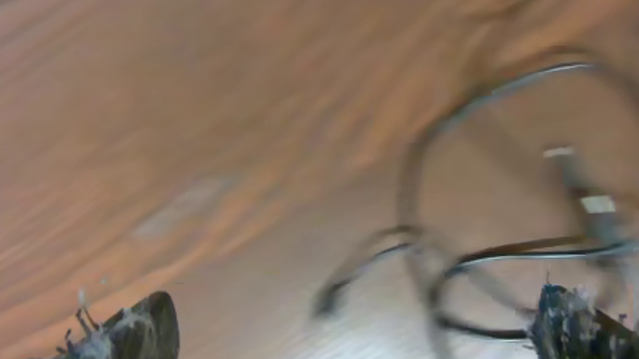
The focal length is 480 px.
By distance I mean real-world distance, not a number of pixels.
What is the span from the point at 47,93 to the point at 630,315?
425mm

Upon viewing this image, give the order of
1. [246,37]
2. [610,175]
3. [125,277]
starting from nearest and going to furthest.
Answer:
[610,175]
[246,37]
[125,277]

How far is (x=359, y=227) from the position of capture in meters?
0.319

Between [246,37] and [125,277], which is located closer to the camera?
[246,37]

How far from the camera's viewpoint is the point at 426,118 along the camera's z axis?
0.308 m

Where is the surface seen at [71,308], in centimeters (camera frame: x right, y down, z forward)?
(-18.1, 9.4, 36.0)

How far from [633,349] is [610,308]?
0.890 feet

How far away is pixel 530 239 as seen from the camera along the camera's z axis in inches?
11.80

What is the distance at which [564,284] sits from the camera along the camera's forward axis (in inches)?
11.71

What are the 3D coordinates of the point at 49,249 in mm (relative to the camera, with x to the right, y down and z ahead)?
(-197, 51, 361)

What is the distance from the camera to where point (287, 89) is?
1.059 ft

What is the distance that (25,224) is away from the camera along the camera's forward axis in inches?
14.31

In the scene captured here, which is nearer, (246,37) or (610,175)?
(610,175)

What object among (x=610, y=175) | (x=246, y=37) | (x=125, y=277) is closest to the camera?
(x=610, y=175)

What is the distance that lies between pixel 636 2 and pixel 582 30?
0.036 metres

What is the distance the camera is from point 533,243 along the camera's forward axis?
0.300 metres

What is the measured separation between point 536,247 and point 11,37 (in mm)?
398

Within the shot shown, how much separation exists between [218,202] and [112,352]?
0.865ft

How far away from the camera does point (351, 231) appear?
12.62 inches

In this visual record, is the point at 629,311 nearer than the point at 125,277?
Yes

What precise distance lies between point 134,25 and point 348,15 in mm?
151

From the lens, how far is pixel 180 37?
13.17 inches

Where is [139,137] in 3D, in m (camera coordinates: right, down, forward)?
(-0.127, -0.030, 0.344)
